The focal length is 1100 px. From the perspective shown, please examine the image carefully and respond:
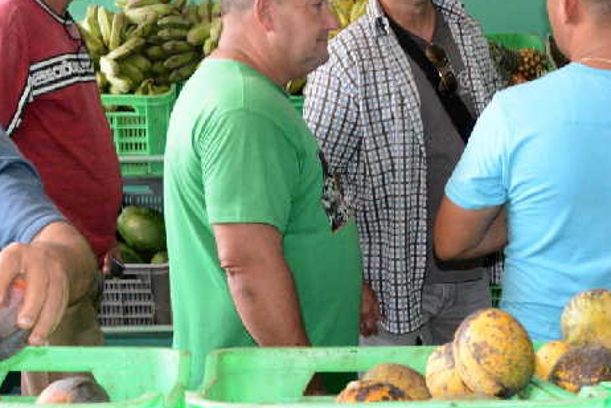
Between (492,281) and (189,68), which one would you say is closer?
(492,281)

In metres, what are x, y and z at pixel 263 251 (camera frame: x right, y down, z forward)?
(-0.09, 0.10, 2.35)

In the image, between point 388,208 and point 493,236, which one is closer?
point 493,236

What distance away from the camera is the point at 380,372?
1.48 m

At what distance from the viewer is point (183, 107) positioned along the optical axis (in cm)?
246

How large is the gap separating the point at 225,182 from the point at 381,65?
3.11 feet

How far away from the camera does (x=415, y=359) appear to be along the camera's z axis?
1.61m

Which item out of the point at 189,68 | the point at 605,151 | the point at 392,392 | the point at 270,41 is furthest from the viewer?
the point at 189,68

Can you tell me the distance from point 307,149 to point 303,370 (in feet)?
3.27

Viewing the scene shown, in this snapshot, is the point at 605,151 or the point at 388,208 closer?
the point at 605,151

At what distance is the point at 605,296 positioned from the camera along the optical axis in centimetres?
157

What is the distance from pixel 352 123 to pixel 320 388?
1318mm

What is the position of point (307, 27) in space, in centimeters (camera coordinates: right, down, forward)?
(1, -41, 256)

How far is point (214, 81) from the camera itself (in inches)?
95.1

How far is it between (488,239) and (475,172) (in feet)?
0.61

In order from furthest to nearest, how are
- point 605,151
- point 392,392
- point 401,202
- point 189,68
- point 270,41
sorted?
point 189,68, point 401,202, point 270,41, point 605,151, point 392,392

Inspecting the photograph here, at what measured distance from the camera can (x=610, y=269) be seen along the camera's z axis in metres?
2.22

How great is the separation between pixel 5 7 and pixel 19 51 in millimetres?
137

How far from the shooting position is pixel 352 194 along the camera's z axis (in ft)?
10.5

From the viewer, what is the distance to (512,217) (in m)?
2.29

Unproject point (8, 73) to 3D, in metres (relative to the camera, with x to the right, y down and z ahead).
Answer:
(-0.82, -0.36, 3.13)

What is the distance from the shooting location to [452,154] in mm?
3214

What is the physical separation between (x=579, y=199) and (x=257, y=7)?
0.87m
